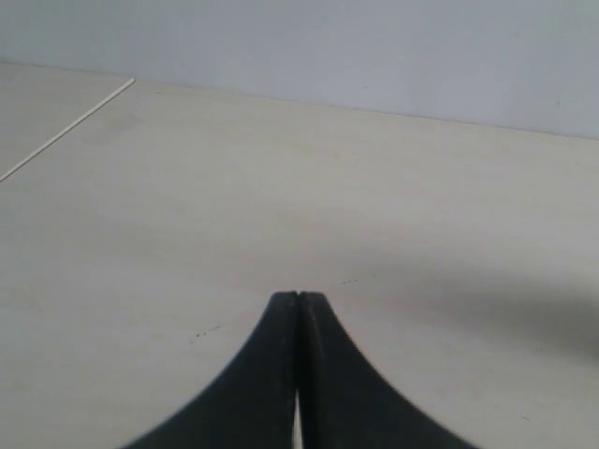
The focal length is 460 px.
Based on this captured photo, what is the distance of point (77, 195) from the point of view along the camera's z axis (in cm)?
44.7

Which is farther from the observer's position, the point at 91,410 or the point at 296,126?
the point at 296,126

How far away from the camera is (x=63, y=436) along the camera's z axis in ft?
0.854

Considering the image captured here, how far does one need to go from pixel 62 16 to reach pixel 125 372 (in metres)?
0.571

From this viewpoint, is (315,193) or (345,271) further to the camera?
(315,193)

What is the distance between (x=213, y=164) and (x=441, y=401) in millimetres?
332

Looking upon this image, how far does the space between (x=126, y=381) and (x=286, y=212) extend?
20.9 cm

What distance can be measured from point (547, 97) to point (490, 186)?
19.6cm

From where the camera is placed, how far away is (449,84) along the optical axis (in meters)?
0.625

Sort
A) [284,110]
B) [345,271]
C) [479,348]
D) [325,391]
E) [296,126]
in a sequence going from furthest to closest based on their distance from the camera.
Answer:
1. [284,110]
2. [296,126]
3. [345,271]
4. [479,348]
5. [325,391]

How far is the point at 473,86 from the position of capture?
24.45 inches

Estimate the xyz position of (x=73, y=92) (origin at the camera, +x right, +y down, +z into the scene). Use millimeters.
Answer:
(-310, -155, 644)

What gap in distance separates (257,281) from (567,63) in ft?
1.613

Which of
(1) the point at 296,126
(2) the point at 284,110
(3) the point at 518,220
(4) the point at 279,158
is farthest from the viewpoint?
(2) the point at 284,110

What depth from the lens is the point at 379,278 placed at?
0.380 m

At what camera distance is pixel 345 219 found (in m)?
0.443

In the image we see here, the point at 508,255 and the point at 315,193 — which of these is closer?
the point at 508,255

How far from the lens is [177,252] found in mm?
390

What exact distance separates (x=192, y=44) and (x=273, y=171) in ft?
0.882

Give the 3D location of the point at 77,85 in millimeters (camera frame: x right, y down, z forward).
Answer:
(-314, -169, 663)

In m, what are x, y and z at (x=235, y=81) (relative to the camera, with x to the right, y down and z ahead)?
(-0.091, -0.178, 0.674)

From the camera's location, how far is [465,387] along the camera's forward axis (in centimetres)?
30.2

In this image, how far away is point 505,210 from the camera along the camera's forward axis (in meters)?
0.475
